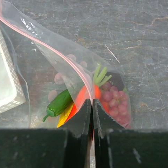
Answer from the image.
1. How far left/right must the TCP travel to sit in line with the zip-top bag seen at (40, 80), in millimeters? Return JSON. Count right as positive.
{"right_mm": -138}
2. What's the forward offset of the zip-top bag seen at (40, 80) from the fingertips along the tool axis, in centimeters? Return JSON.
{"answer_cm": 17.8}
